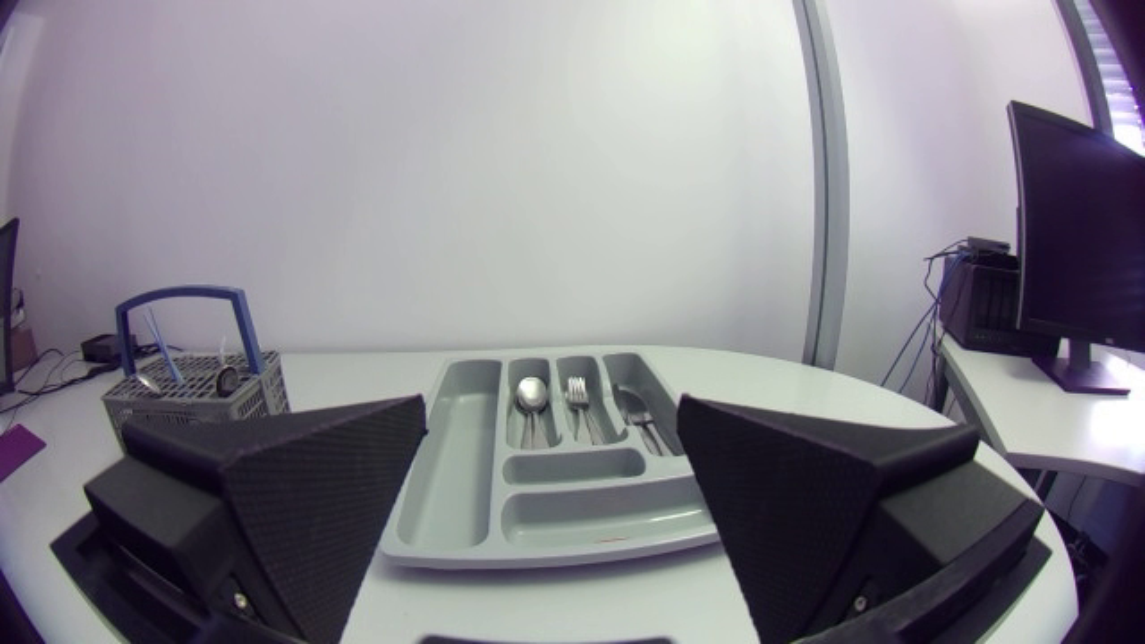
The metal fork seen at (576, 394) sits 21.4 inches from the camera.
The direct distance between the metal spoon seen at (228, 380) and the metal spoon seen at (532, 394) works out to 14.8 inches.
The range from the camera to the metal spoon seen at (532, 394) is 21.0 inches.
